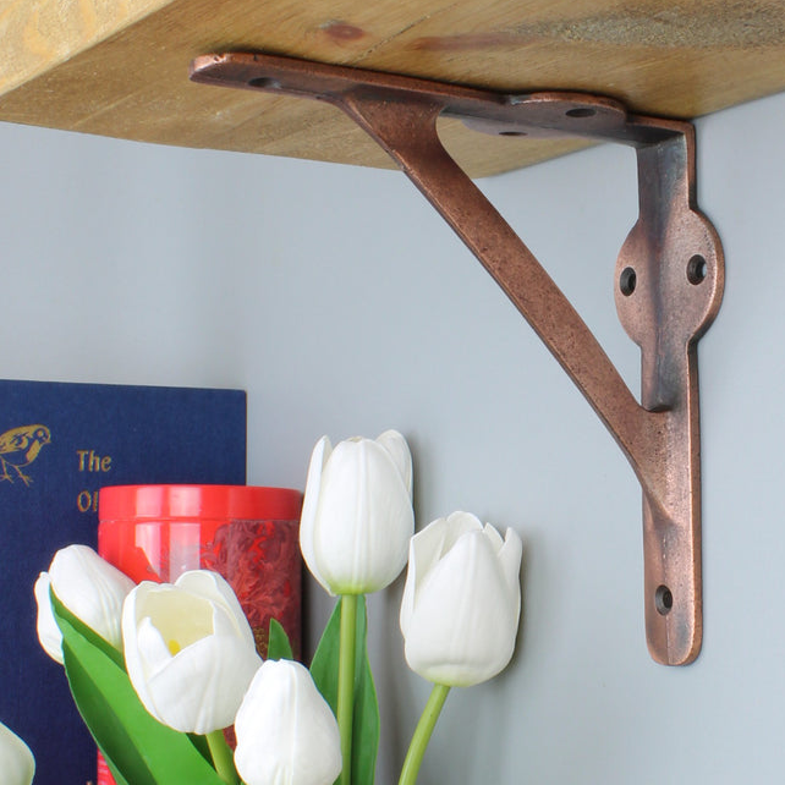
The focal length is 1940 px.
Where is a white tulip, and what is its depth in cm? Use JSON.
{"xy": [461, 600], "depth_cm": 52.5}
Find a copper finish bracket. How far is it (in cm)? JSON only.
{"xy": [646, 283], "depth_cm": 53.2}
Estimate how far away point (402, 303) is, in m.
0.633
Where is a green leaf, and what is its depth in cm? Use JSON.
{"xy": [126, 718], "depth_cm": 55.1}
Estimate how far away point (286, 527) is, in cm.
64.0
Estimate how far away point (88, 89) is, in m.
0.482
